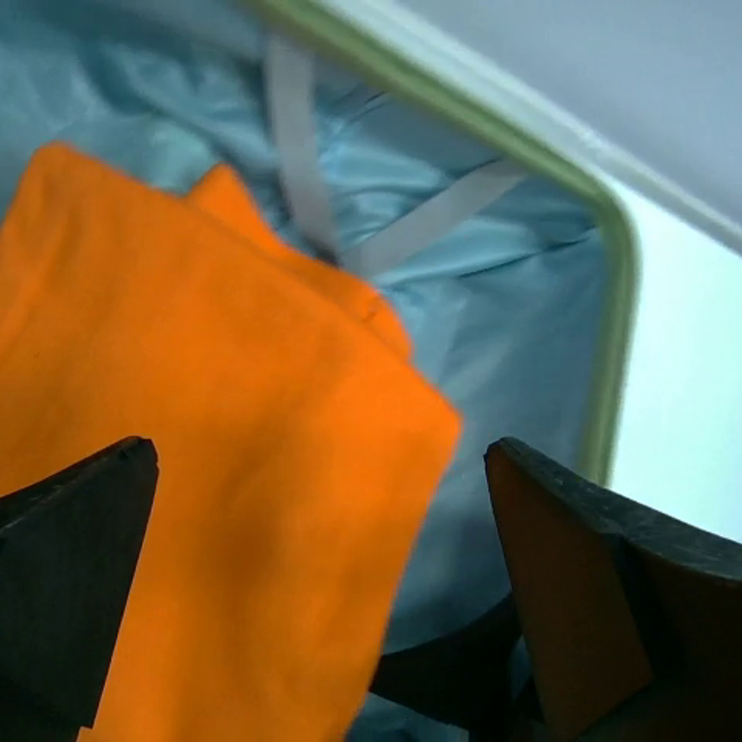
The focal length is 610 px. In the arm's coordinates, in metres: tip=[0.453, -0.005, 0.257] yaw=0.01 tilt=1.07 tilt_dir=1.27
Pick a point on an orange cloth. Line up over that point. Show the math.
Orange cloth: at (240, 449)
Going straight down, the gripper lands at: (162, 444)
Offset right in the picture ≈ 0.037 m
Offset up in the picture ≈ -0.003 m
Picture right, in the arm's axes = (cos(yaw), sin(yaw)) = (cos(0.01), sin(0.01)) = (1.000, 0.010)
Picture up, in the arm's axes = (-sin(yaw), cos(yaw)) = (-0.010, 1.000)
Move = offset right · picture right + offset up · picture up = 0.037 · (1.000, 0.010) + (-0.003) · (-0.010, 1.000) = (0.037, -0.003) m
Target = tip + move = (0.453, -0.005) + (0.037, -0.003) = (0.490, -0.008) m
Distance to move = √(0.037² + (-0.003)²) = 0.037 m
Already lined up (within 0.02 m)? 0.037 ≥ 0.02, so no
